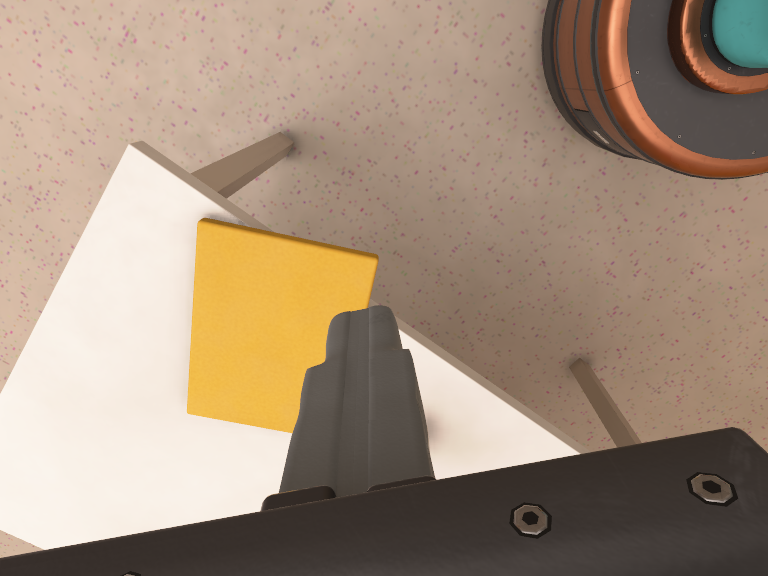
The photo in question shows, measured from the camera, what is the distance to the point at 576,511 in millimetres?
54

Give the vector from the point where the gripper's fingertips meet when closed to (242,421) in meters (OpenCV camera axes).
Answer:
(-0.216, 0.193, 0.580)

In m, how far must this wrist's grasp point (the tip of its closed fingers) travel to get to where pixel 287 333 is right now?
0.533

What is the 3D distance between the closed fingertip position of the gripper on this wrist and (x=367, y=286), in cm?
48.2

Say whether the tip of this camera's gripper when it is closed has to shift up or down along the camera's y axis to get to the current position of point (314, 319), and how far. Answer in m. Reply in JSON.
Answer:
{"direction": "down", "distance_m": 0.029}

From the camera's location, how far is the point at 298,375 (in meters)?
0.695

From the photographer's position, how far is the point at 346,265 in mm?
621

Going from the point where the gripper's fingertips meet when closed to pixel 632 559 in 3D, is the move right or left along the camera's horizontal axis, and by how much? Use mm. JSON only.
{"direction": "right", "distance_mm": 31}

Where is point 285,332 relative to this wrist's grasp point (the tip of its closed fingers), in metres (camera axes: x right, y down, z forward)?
(-0.134, 0.048, 0.513)

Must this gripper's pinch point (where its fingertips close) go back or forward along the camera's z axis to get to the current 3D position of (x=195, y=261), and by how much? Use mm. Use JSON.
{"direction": "forward", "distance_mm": 474}

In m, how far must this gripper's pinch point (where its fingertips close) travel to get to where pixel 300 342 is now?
0.536

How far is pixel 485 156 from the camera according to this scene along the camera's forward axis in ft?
4.387

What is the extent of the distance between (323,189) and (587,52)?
0.766 metres

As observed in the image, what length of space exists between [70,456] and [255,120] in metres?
0.930

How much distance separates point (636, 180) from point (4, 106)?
1.804 metres

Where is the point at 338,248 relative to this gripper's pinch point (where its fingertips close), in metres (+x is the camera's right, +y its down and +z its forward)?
(-0.055, -0.068, 0.468)

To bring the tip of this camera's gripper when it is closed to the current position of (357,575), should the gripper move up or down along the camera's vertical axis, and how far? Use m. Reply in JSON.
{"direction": "down", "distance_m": 0.017}

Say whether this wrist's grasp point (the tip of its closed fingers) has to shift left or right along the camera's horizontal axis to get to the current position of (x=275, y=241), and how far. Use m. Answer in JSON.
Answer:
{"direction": "left", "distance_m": 0.136}

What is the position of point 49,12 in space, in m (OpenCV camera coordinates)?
(-0.867, -0.714, 1.214)

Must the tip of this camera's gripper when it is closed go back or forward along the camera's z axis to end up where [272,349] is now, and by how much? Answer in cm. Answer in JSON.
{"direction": "forward", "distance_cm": 52.5}
